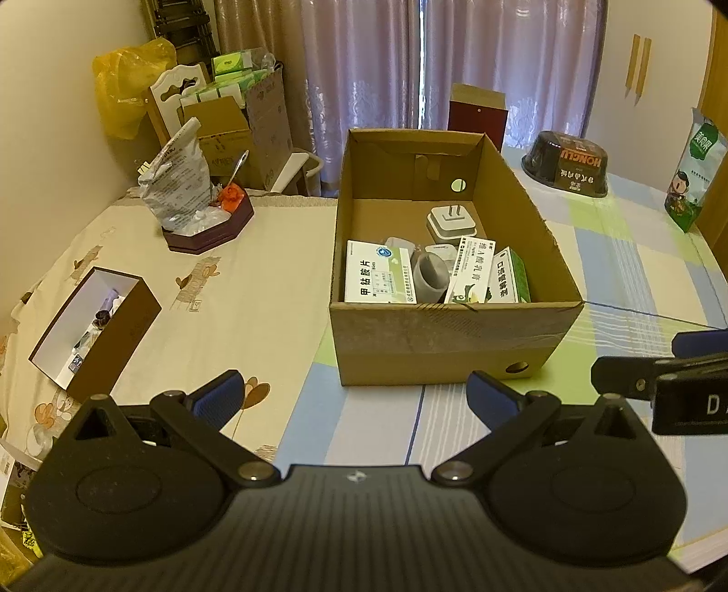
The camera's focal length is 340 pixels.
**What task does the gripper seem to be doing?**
Picking or packing items in a box

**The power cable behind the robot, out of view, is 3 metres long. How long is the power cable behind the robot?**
3 metres

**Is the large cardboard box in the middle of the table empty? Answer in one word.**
No

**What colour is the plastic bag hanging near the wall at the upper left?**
Yellow

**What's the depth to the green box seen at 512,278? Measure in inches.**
The camera is 12.5 inches from the green box seen at 512,278.

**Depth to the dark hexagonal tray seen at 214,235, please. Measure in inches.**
Somewhere near 36.1 inches.

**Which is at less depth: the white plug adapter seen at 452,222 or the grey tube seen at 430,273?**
The nearer one is the grey tube.

